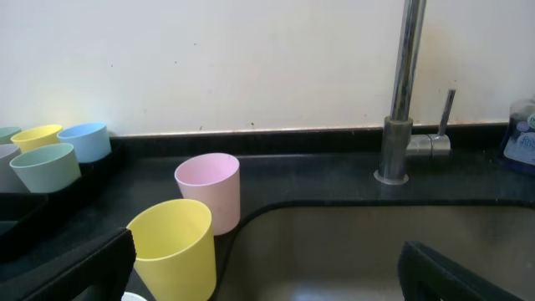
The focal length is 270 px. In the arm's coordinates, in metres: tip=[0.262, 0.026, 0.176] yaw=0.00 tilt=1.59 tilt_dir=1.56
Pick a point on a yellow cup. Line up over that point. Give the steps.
Yellow cup: pixel (171, 230)
Going straight down, the gripper lands: below the picture
Gap right in the picture ≈ -0.109 m
Gap up in the picture ≈ 0.128 m
Picture right, in the arm's axes = (cos(yaw), sin(yaw)) = (cos(0.00), sin(0.00)) = (1.000, 0.000)
Picture up, in the arm's axes = (-sin(yaw), cos(yaw)) = (0.000, 1.000)
Move = gap right × picture right + gap up × picture up = -0.109 × (1.000, 0.000) + 0.128 × (0.000, 1.000) = (-0.109, 0.128) m
New position = tip + move = (0.262, 0.026) + (-0.109, 0.128) = (0.153, 0.154) m
Length of the move = √((-0.109)² + 0.128²) = 0.168 m
Lined up before moving (within 0.02 m)? 0.168 ≥ 0.02, so no
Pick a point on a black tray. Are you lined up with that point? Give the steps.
Black tray: pixel (34, 212)
Going straight down, the gripper lands: below the picture
Gap right in the picture ≈ -0.314 m
Gap up in the picture ≈ 0.193 m
Picture right, in the arm's axes = (cos(yaw), sin(yaw)) = (cos(0.00), sin(0.00)) = (1.000, 0.000)
Picture up, in the arm's axes = (-sin(yaw), cos(yaw)) = (0.000, 1.000)
Move = gap right × picture right + gap up × picture up = -0.314 × (1.000, 0.000) + 0.193 × (0.000, 1.000) = (-0.314, 0.193) m
New position = tip + move = (0.262, 0.026) + (-0.314, 0.193) = (-0.052, 0.219) m
Length of the move = √((-0.314)² + 0.193²) = 0.369 m
Lined up (within 0.02 m)? 0.369 ≥ 0.02, so no
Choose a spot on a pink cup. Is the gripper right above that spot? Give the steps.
Pink cup: pixel (206, 175)
Going straight down, the gripper lands: below the picture
Gap right in the picture ≈ -0.093 m
Gap up in the picture ≈ 0.224 m
Picture right, in the arm's axes = (cos(yaw), sin(yaw)) = (cos(0.00), sin(0.00)) = (1.000, 0.000)
Picture up, in the arm's axes = (-sin(yaw), cos(yaw)) = (0.000, 1.000)
Move = gap right × picture right + gap up × picture up = -0.093 × (1.000, 0.000) + 0.224 × (0.000, 1.000) = (-0.093, 0.224) m
New position = tip + move = (0.262, 0.026) + (-0.093, 0.224) = (0.169, 0.250) m
Length of the move = √((-0.093)² + 0.224²) = 0.243 m
Lined up (within 0.02 m)? 0.243 ≥ 0.02, so no
